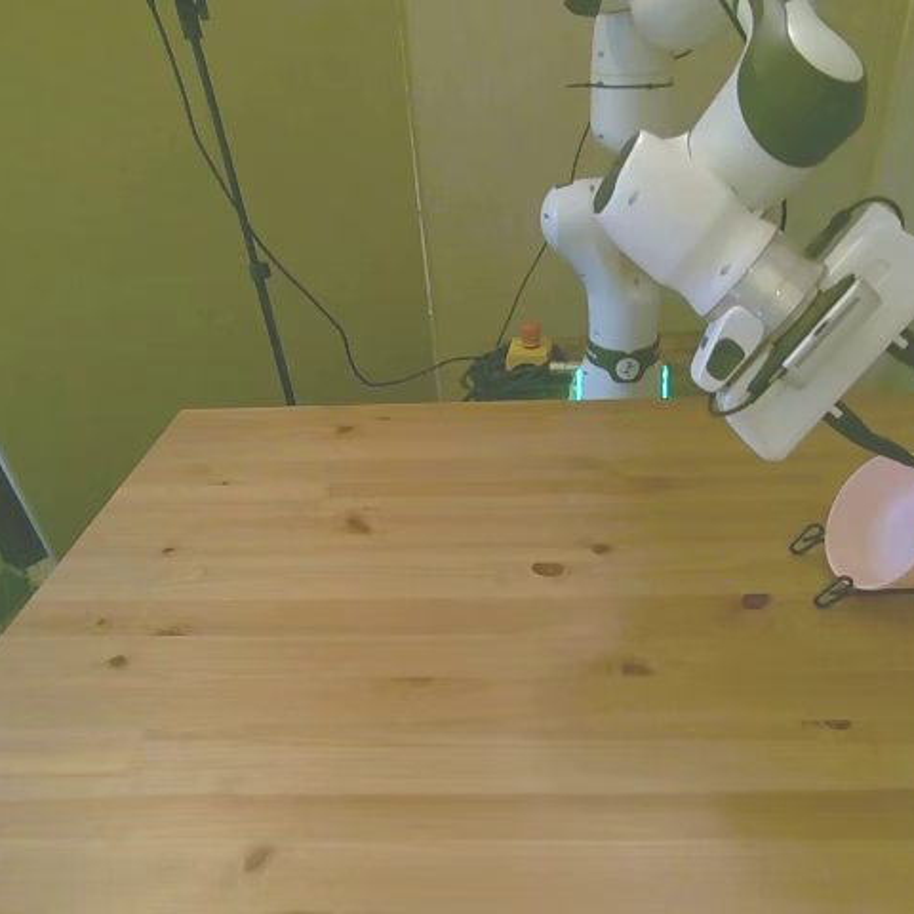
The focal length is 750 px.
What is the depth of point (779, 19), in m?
0.537
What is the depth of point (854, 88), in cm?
52.1
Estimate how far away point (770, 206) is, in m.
0.605
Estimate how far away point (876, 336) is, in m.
0.573
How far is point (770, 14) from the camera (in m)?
0.545
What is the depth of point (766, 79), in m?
0.522
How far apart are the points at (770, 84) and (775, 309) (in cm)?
15.4
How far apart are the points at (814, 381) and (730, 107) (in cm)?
21.5
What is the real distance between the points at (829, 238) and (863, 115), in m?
0.087
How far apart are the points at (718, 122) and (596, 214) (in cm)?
11.2
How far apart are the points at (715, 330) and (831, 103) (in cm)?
17.2
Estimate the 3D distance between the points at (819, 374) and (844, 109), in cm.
18.8
